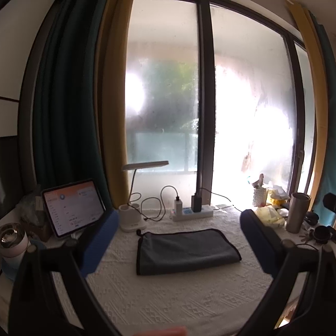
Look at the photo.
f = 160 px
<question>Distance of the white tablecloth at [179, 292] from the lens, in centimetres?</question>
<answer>Somewhere near 29.6 cm.</answer>
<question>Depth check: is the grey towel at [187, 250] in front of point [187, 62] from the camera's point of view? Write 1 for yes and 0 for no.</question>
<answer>1</answer>
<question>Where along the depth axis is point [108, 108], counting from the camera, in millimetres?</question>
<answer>It's roughly 556 mm from the lens.</answer>
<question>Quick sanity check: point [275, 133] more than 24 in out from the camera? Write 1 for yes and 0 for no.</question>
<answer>1</answer>
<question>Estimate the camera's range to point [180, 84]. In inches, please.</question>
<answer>Estimated at 29.6 in.</answer>
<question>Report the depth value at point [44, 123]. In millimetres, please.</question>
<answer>Its depth is about 505 mm.</answer>
